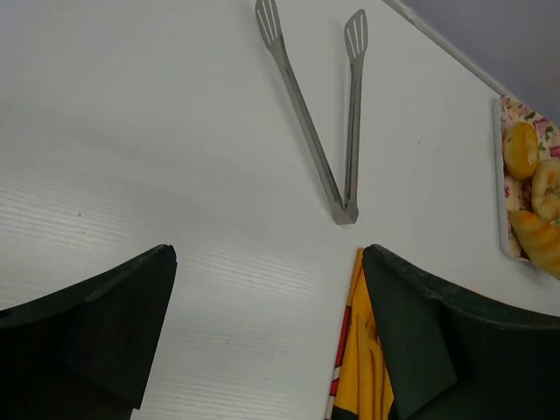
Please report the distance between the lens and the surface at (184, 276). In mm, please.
305 mm

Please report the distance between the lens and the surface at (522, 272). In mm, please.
575 mm

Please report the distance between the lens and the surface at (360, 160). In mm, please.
431 mm

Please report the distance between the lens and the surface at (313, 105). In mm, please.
407 mm

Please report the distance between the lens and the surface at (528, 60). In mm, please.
590 mm

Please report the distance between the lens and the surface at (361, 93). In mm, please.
450 mm

